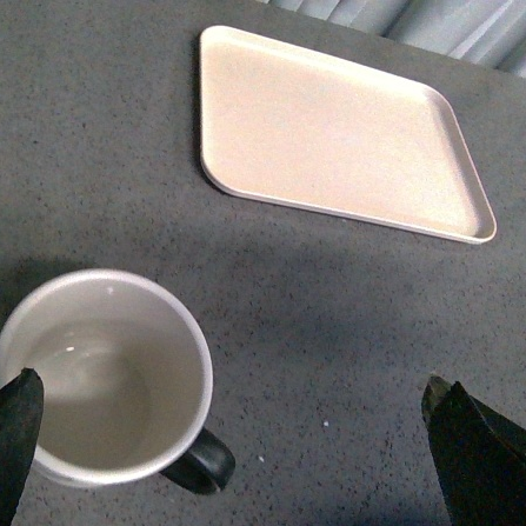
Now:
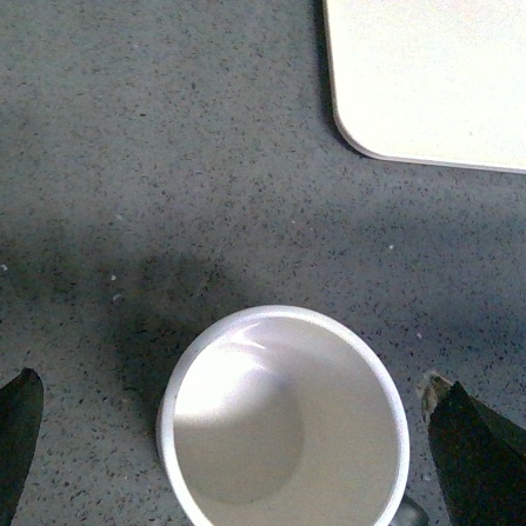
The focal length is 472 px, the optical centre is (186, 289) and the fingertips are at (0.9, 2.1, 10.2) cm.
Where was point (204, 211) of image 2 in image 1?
[81, 223]
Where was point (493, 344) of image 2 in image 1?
[324, 349]
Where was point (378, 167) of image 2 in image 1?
[236, 203]
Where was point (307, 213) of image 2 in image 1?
[172, 233]
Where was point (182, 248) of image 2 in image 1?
[58, 252]
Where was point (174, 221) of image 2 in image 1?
[53, 229]
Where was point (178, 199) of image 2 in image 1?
[58, 211]
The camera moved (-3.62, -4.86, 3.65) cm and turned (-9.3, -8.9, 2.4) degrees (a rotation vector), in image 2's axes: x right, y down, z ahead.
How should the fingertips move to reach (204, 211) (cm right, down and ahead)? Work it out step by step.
In image 1: (81, 223)
Lens distortion: small
Corrected for the turn = (81, 223) rotated by (9.3, 8.9, -2.4) degrees = (149, 148)
Parallax in y = 148 - 211 = -63 px
Pixels from centre = 148 - 289 = -141 px
Depth = (focal length × move down - pixels from centre × move ahead) / parallax = (472 × (-4.86) - (-141) × 3.65) / (-63) = (-2293.92 - (-514.65)) / (-63) = -1779.27 / (-63) = 28.2 cm
Right of the camera = (x - centre x) × depth / focal length = (204 - 186) × 28.2 / 472 = 1.1 cm
Down from the camera = (y - centre y) × depth / focal length = (211 - 289) × 28.2 / 472 = -4.7 cm
Offset = (right, down, depth) - fingertips = (1.1, -4.7, 28.2) - (0.9, 2.1, 10.2) = (0.2, -6.8, 18.0) cm
If I closed now, would that point be between the fingertips? no
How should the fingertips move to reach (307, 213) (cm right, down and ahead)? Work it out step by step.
In image 1: (172, 233)
Lens distortion: small
Corrected for the turn = (172, 233) rotated by (9.3, 8.9, -2.4) degrees = (242, 151)
Parallax in x = 242 - 307 = -65 px
Pixels from centre = 242 - 186 = 56 px
Depth = (focal length × move right - pixels from centre × move ahead) / parallax = (472 × (-3.62) - 56 × 3.65) / (-65) = (-1708.64 - 204.4) / (-65) = -1913.04 / (-65) = 29.4 cm
Right of the camera = (x - centre x) × depth / focal length = (307 - 186) × 29.4 / 472 = 7.5 cm
Down from the camera = (y - centre y) × depth / focal length = (213 - 289) × 29.4 / 472 = -4.7 cm
Offset = (right, down, depth) - fingertips = (7.5, -4.7, 29.4) - (0.9, 2.1, 10.2) = (6.6, -6.8, 19.2) cm
If I closed now, would that point be between the fingertips? no
